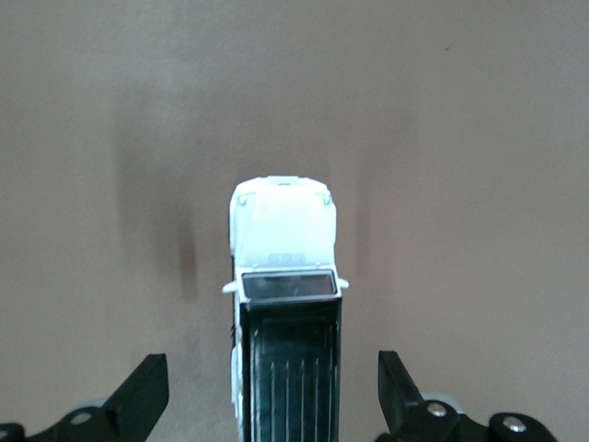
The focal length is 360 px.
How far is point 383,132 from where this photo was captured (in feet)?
0.646

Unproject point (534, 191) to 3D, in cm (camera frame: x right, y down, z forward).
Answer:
(14.7, -2.1, 21.9)

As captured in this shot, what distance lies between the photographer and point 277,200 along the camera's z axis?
0.160m

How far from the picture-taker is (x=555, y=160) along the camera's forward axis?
0.219 metres

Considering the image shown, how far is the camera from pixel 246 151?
0.185 meters

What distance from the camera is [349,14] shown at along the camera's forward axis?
18.6 centimetres

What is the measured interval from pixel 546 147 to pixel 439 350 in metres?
0.141

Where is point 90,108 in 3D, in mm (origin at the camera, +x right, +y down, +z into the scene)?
(-99, -56, 169)

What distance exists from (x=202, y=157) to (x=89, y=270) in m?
0.081

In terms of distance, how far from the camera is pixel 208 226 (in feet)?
0.612

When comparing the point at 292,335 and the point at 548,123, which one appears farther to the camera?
the point at 548,123

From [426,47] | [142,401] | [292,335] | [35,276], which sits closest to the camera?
[142,401]

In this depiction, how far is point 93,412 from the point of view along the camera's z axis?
10.7cm

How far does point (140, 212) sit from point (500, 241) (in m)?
0.209

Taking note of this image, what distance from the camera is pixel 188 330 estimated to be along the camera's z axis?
19.1 cm

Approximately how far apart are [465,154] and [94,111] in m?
0.200

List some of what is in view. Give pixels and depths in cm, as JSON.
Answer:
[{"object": "jeep", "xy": [282, 304], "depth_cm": 14.5}]

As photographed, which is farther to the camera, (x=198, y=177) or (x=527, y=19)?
(x=527, y=19)
